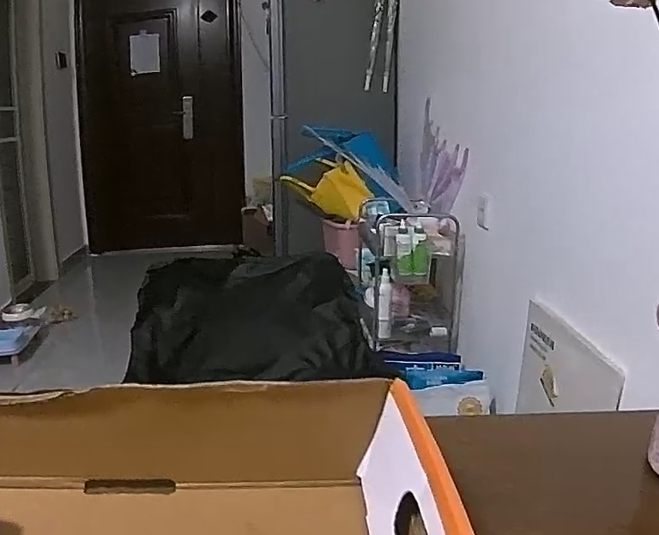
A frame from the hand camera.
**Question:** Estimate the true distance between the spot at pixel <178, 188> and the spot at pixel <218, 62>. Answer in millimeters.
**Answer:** around 962 millimeters

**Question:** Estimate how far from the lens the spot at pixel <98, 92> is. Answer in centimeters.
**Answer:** around 428 centimeters

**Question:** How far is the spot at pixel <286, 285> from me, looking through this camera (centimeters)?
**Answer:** around 143 centimeters

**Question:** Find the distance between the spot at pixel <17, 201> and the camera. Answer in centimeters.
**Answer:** around 345 centimeters

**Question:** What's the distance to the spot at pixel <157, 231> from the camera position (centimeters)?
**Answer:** around 456 centimeters

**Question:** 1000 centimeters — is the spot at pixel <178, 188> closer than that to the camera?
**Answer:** yes

